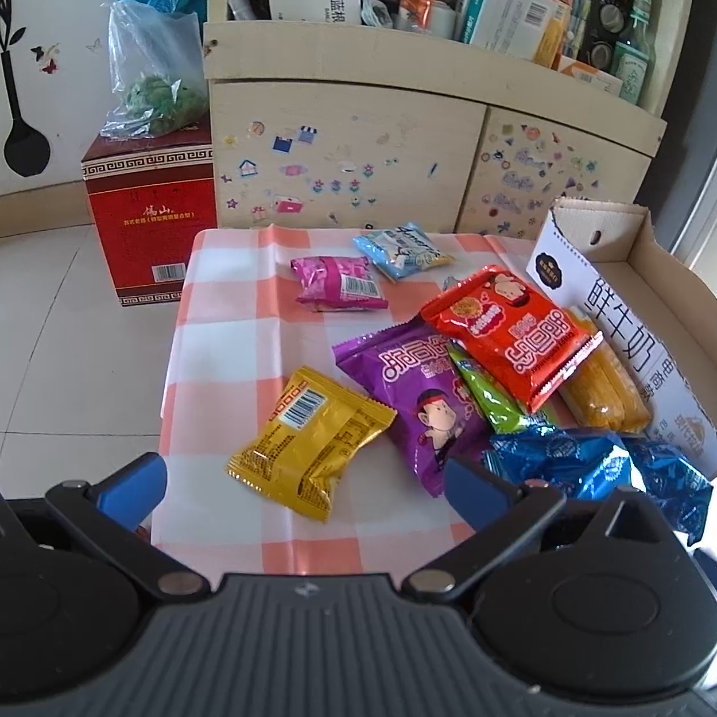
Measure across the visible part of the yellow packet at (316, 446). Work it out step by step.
True span ≈ 5.3 cm
Edge pixels: (270, 415), (346, 466)
Span in pixels = sqrt((346 - 270)^2 + (466 - 415)^2) = 92 px
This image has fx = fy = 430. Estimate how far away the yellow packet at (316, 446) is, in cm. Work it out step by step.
Distance = focal length * true span / span in pixels = 430 * 5.3 / 92 = 24.8 cm
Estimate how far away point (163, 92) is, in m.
0.501
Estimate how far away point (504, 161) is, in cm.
38.8
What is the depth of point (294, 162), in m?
0.387
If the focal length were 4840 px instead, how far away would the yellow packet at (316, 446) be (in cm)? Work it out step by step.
Distance = focal length * true span / span in pixels = 4840 * 5.3 / 92 = 278.8 cm
